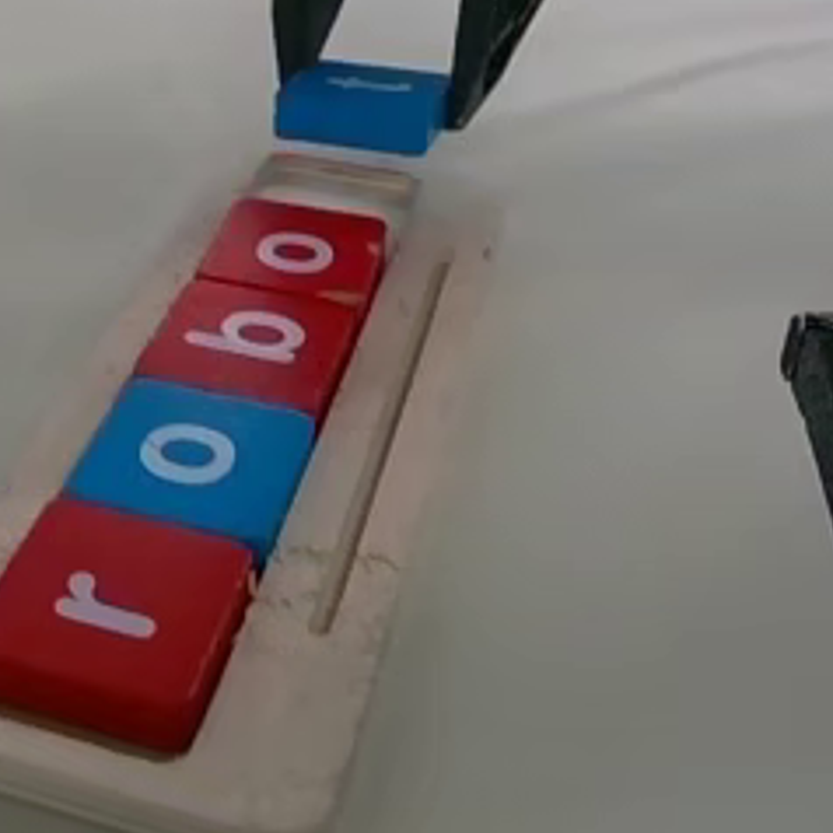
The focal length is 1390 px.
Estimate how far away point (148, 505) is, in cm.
18.8
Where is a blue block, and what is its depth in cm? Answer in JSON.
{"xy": [187, 456], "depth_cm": 19.7}
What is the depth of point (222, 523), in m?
0.186
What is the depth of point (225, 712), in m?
0.164
